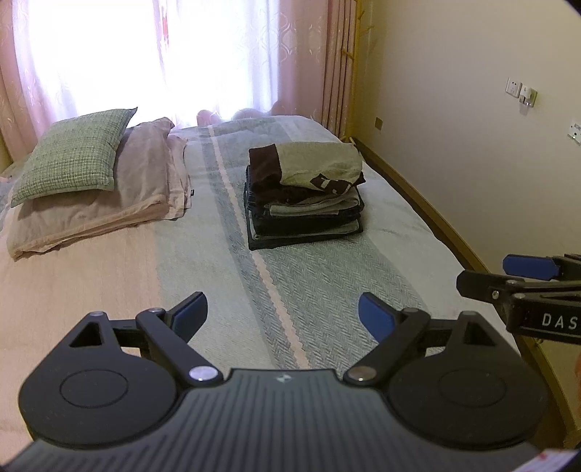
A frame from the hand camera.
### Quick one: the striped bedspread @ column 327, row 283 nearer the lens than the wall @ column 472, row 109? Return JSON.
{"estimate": true}

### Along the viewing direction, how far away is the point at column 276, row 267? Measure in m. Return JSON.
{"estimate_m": 0.671}

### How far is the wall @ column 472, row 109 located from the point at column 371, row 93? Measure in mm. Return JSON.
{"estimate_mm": 879}

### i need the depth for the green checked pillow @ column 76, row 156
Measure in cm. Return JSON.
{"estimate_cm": 60.7}

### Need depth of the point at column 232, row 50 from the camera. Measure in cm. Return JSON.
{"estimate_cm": 133.3}

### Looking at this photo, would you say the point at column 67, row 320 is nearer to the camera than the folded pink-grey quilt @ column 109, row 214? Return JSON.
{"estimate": true}

